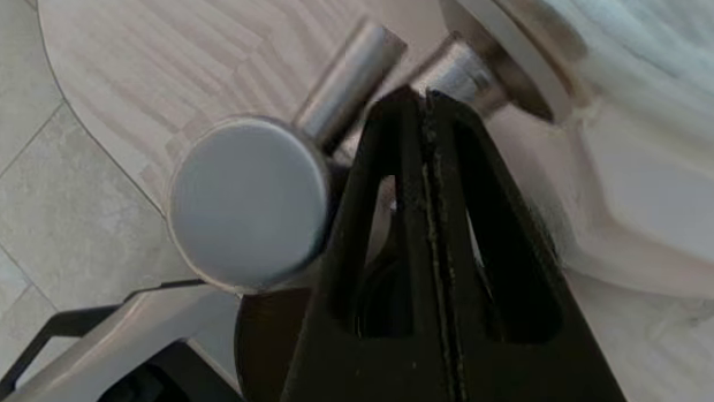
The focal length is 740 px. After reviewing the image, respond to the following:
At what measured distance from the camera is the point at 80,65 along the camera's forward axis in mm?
421

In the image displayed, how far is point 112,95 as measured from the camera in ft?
1.360

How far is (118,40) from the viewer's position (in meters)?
0.418

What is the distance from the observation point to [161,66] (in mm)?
410

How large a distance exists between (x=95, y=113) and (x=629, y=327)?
302mm

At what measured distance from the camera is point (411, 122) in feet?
0.385

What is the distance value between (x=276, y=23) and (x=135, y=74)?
0.088 meters

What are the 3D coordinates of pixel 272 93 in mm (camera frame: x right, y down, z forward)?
(-45, -57, 390)

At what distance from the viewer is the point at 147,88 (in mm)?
410

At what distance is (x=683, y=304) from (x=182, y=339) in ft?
2.347

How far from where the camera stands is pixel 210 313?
0.914 meters

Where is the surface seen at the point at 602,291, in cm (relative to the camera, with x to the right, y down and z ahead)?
(11.4, 4.2, 34.9)

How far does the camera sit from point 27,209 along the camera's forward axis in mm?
1270

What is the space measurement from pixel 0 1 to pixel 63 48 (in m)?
1.065

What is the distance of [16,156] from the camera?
128.5 centimetres

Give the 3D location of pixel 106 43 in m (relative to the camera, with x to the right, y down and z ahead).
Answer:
(-0.145, -0.091, 0.420)
